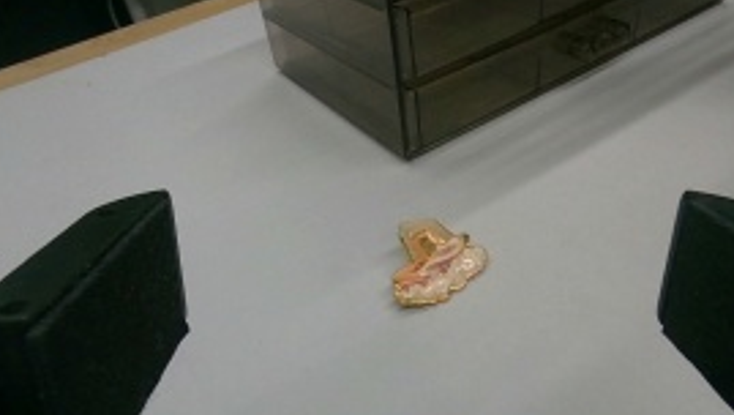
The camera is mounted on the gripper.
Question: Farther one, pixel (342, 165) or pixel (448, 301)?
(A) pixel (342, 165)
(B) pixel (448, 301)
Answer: (A)

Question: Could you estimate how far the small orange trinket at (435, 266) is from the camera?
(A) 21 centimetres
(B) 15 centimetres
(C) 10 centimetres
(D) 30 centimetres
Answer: (A)

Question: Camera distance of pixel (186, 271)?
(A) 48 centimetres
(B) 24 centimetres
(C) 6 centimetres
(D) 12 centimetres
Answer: (B)

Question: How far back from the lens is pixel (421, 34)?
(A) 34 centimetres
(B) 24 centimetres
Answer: (B)

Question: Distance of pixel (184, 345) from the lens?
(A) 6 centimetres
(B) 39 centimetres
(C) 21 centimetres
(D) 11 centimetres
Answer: (C)

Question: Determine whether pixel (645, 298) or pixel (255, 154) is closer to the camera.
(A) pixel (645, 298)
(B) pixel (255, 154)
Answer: (A)

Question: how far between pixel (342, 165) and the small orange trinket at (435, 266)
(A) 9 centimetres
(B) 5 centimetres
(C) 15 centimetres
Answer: (A)

